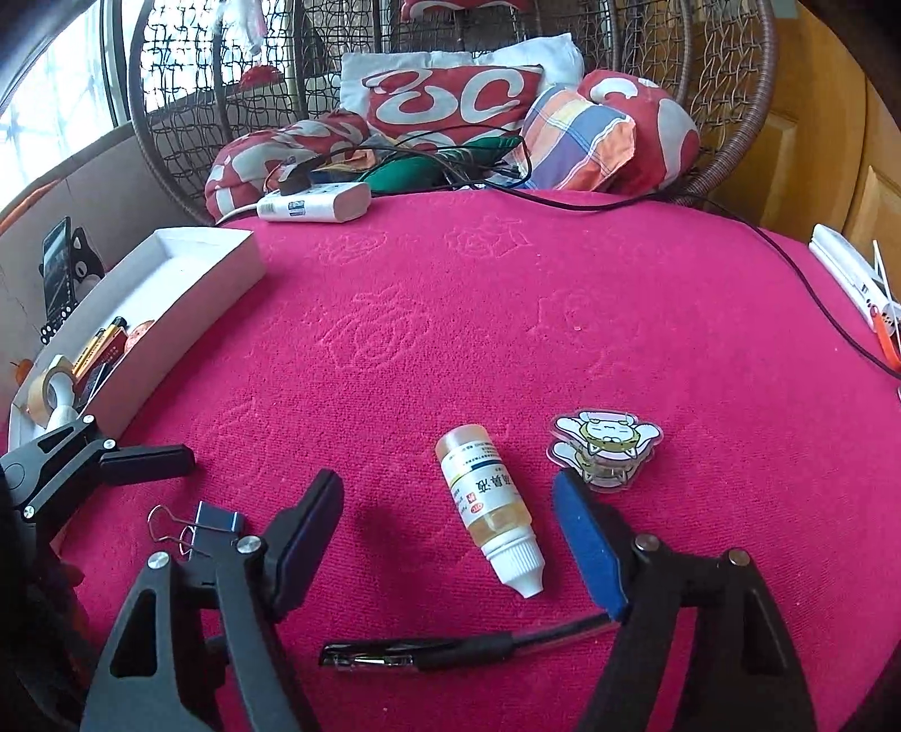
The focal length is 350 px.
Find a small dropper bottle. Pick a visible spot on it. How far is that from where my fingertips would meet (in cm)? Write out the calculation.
Where the fingertips would meet: pixel (449, 476), depth ~ 12.9 cm
Small dropper bottle: pixel (493, 509), depth ~ 9.9 cm
Ahead = object depth - fingertip depth = 9.9 - 12.9 = -3.0 cm
Right of the fingertips ~ 1.3 cm
Down from the fingertips ~ 0.2 cm
Straight-line distance = sqrt(ahead**2 + right**2 + down**2) = sqrt((-3.0)**2 + 1.3**2 + 0.2**2) = 3.3 cm
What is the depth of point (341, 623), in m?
0.10
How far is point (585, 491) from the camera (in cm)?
9.5
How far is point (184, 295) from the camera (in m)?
0.18
